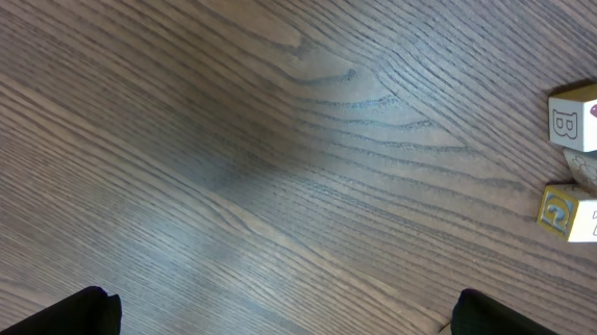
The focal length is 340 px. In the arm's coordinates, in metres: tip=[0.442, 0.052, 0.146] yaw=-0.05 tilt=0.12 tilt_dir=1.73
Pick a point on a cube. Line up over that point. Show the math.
Cube: pixel (577, 107)
Going straight down, the gripper lands at: (278, 163)
Gap right in the picture ≈ 0.172 m
Gap up in the picture ≈ 0.046 m
Picture right, in the arm's axes = (cos(yaw), sin(yaw)) = (cos(-0.05), sin(-0.05)) = (0.999, -0.050)
Picture up, in the arm's axes = (-sin(yaw), cos(yaw)) = (0.050, 0.999)
Move = gap right * picture right + gap up * picture up = 0.172 * (0.999, -0.050) + 0.046 * (0.050, 0.999) = (0.174, 0.037) m
Target = tip + move = (0.442, 0.052) + (0.174, 0.037) = (0.616, 0.089) m
Distance to move = sqrt(0.174^2 + 0.037^2) = 0.178 m
Lined up already (within 0.02 m)? 0.178 >= 0.02, so no
